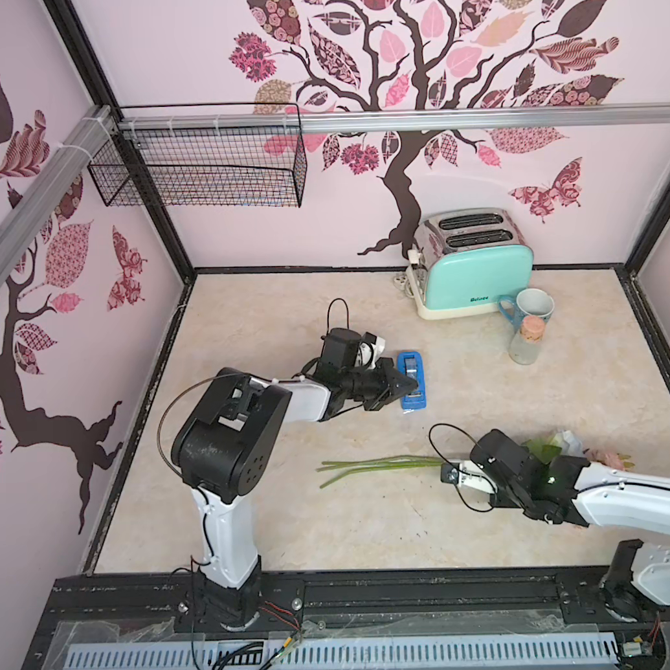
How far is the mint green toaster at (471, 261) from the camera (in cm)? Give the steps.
True size ≈ 24.6 cm
Endpoints: (471, 208), (471, 314)
Size in pixels = 314 - 208 = 106 px
Focal length ≈ 470 px
Distance = focal length × true size / size in pixels = 470 × 24.6 / 106 = 109.1 cm
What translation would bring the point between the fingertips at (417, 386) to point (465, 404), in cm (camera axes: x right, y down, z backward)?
10.3, 4.4, -4.7
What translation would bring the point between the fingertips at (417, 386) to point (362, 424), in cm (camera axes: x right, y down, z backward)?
-11.2, 8.1, -1.9
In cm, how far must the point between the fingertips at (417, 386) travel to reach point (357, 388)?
14.8
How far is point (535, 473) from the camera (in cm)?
66.8
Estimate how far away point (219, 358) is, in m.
1.06
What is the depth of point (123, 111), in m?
0.93
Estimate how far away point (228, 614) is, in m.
0.68
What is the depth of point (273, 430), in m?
0.55
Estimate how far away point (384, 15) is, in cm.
81.7
